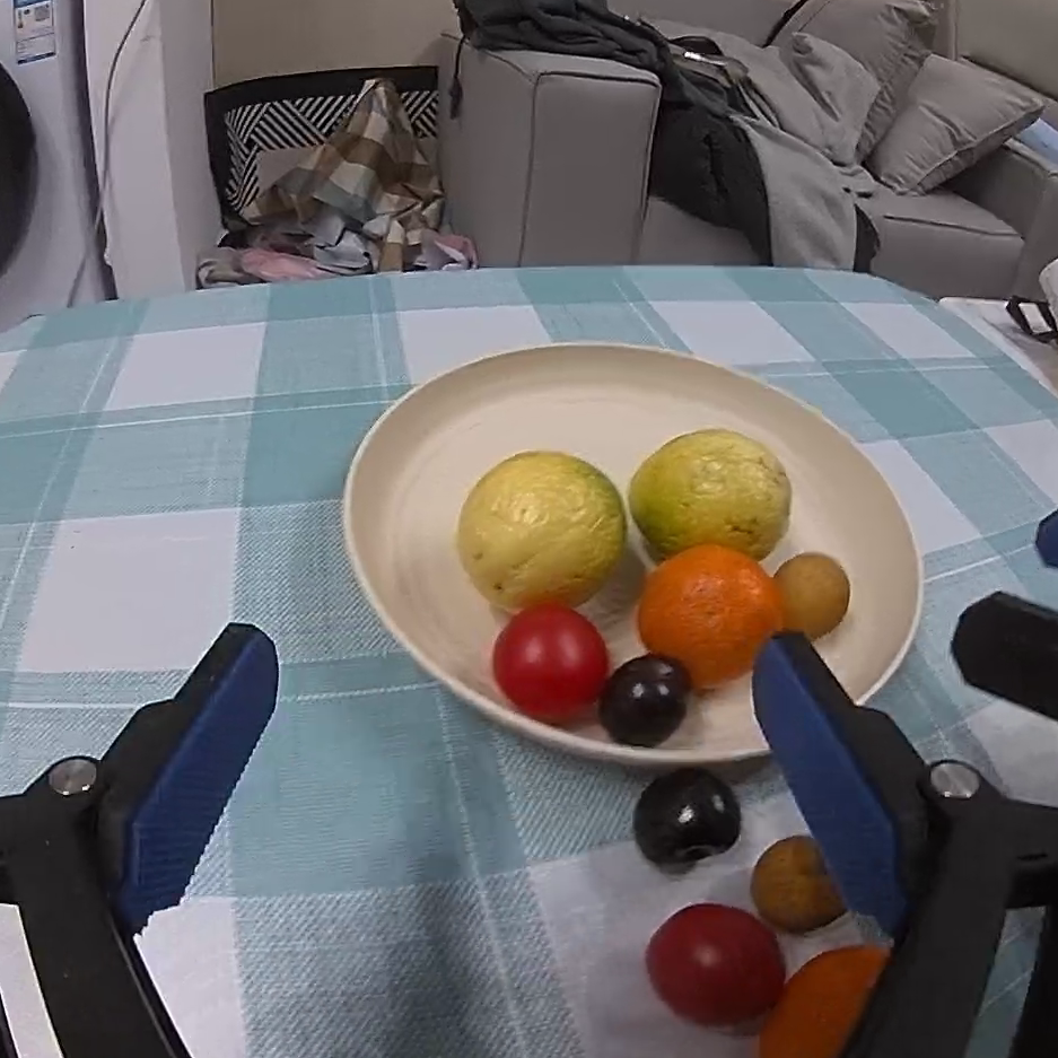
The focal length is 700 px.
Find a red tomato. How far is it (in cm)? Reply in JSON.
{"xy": [549, 659], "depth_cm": 16.7}
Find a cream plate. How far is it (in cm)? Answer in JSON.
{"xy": [419, 462], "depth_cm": 25.7}
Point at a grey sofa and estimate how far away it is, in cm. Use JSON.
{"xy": [947, 230], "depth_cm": 110.5}
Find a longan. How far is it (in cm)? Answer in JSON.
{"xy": [797, 882], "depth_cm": 12.6}
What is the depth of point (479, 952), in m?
0.130
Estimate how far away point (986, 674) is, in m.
0.109
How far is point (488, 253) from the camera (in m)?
1.133
